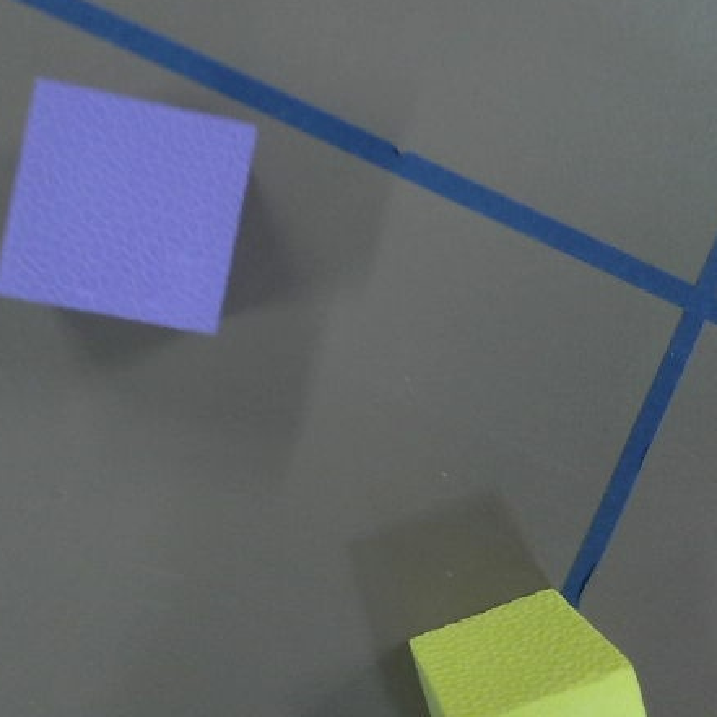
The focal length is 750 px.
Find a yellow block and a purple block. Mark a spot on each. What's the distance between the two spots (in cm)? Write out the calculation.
Yellow block: pixel (524, 659), depth: about 25.4 cm
Purple block: pixel (127, 204), depth: about 20.7 cm
Difference in the image plane: about 19.0 cm
Depth difference = 25.4 - 20.7 = 4.7 cm
Distance = sqrt(difference in the image plane^2 + depth difference^2) = sqrt(19.0^2 + 4.7^2) = 19.6 cm
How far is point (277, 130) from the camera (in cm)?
27.0
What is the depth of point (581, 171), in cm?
28.4
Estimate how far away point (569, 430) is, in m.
0.292
